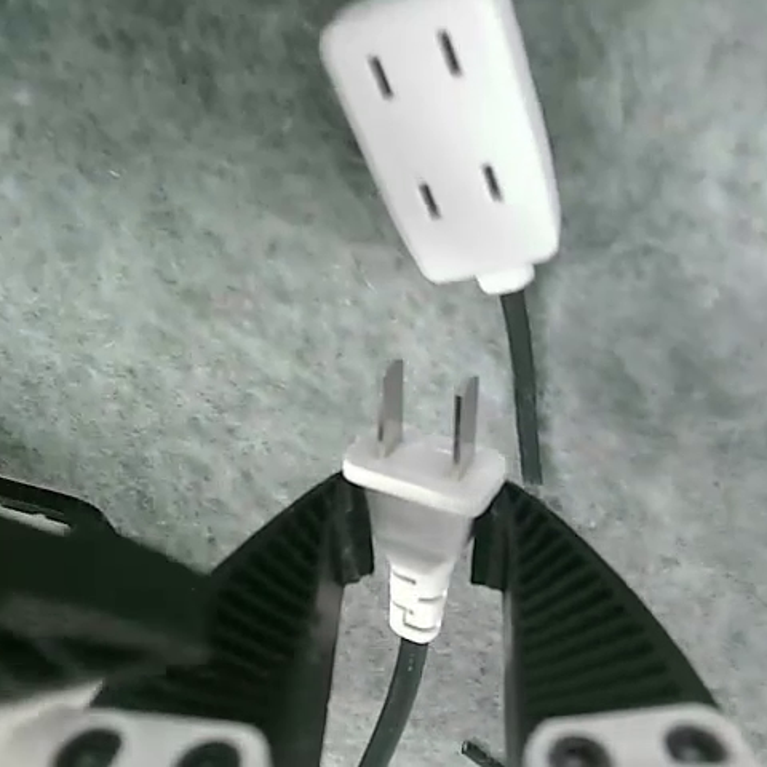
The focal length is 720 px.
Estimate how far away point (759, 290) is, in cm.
14.6
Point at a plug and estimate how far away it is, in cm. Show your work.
Pixel: (424, 470)
Edges: (343, 467), (472, 522)
Span in pixels = √((472 − 343)² + (522 − 467)²) = 140 px
Actual span ≈ 2.2 cm
Distance = focal length × actual span / span in pixels = 720 × 2.2 / 140 = 11.3 cm
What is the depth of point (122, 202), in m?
0.16
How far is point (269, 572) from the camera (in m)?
0.10
